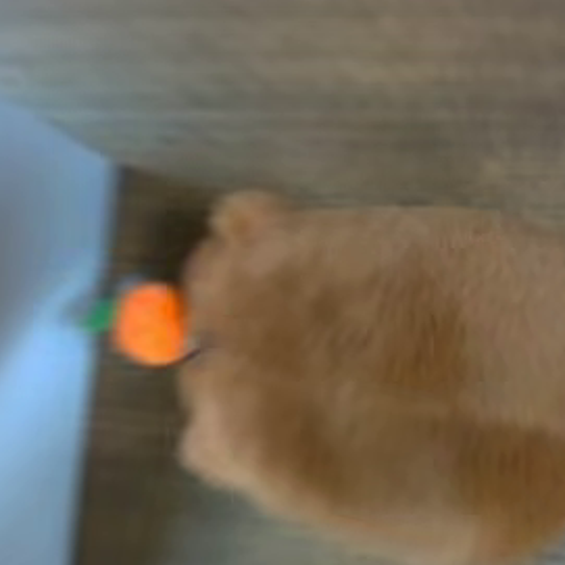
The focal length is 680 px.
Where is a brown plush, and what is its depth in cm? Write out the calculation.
Pixel: (413, 328)
Endpoints: (341, 536), (436, 209)
Size in pixels = sqrt((436 - 341)^2 + (536 - 209)^2) = 341 px
True size: about 6.9 cm
Distance = focal length * true size / size in pixels = 680 * 6.9 / 341 = 13.8 cm
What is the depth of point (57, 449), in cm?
20.9
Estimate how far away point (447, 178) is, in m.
0.206
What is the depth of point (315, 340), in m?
0.136
